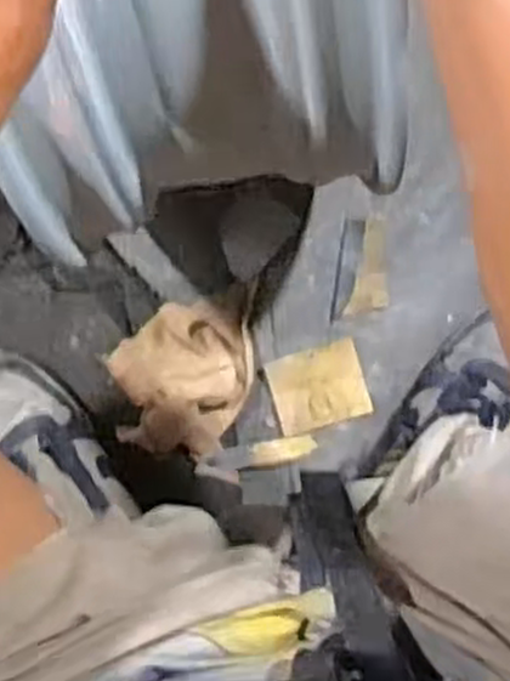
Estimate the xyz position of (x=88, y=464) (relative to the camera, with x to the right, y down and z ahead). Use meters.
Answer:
(-0.137, 0.102, 0.784)

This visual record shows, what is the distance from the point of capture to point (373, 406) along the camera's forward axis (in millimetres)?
837

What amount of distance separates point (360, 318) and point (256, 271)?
9.7cm

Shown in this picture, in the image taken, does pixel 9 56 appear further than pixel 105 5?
No

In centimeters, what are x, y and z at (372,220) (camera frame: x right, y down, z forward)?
(9.7, -10.1, 83.4)

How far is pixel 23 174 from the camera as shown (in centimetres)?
50.4

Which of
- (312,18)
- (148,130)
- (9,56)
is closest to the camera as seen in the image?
(9,56)

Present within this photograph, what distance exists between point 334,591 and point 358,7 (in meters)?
0.287

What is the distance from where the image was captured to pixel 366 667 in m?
0.480

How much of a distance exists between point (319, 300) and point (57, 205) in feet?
1.123

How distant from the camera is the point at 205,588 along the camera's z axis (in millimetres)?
520

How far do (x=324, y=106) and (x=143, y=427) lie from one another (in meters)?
0.365

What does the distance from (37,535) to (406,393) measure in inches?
15.75

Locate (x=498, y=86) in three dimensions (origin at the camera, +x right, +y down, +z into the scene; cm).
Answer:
(9.0, -9.4, 37.5)

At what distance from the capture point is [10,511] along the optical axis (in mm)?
519

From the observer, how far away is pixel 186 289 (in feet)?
2.740

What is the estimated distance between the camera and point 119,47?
1.614 feet

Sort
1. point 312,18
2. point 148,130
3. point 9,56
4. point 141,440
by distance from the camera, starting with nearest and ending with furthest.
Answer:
1. point 9,56
2. point 312,18
3. point 148,130
4. point 141,440

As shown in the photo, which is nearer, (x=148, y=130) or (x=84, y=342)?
(x=148, y=130)

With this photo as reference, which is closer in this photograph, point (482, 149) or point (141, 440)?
point (482, 149)

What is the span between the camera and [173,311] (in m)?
0.811

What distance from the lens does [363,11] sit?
47.1 cm

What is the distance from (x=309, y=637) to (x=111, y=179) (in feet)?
0.892
